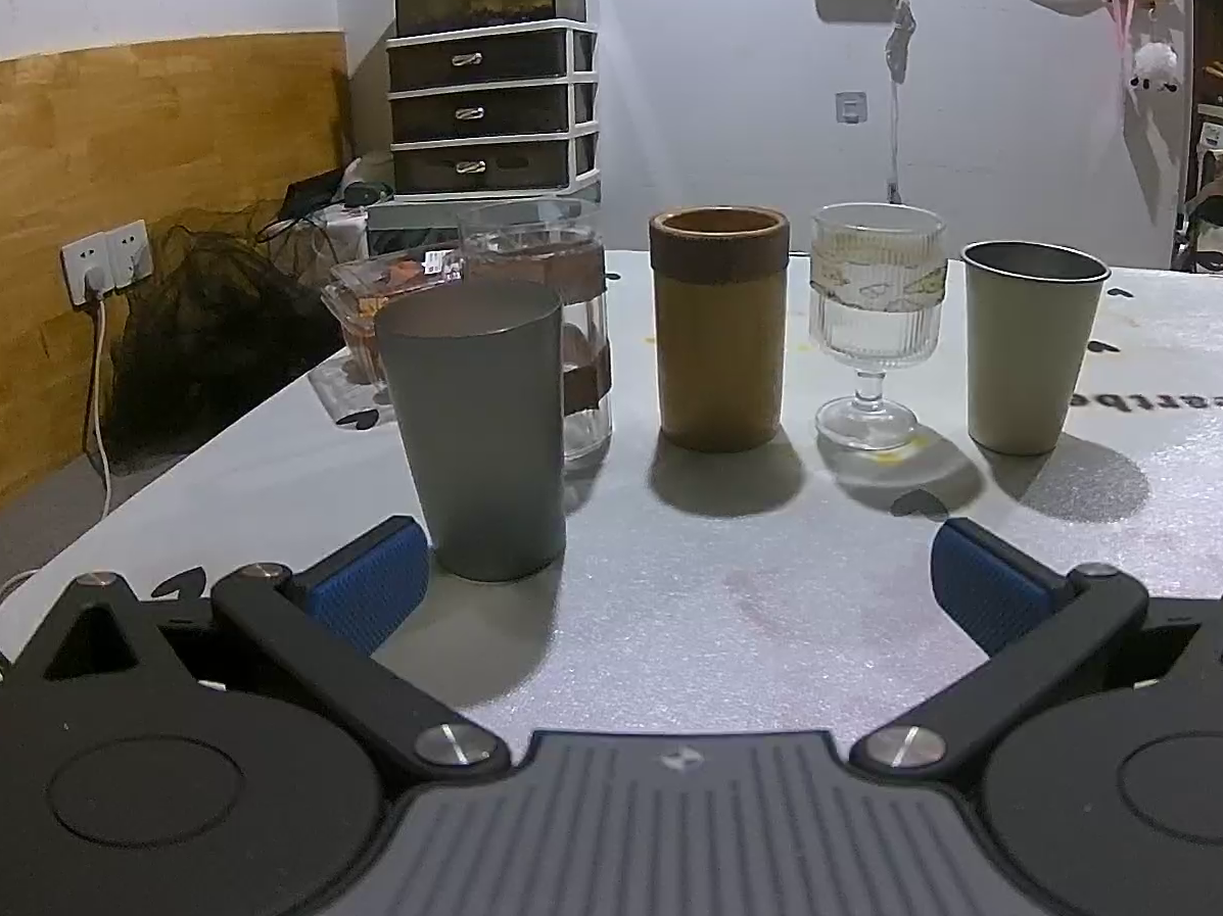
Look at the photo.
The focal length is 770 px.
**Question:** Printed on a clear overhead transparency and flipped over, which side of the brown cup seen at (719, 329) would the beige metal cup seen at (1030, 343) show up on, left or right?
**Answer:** Left.

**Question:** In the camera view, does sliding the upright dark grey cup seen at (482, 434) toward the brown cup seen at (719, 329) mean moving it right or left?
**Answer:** Right.

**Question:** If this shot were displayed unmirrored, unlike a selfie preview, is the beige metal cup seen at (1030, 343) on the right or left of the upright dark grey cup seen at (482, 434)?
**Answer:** Right.

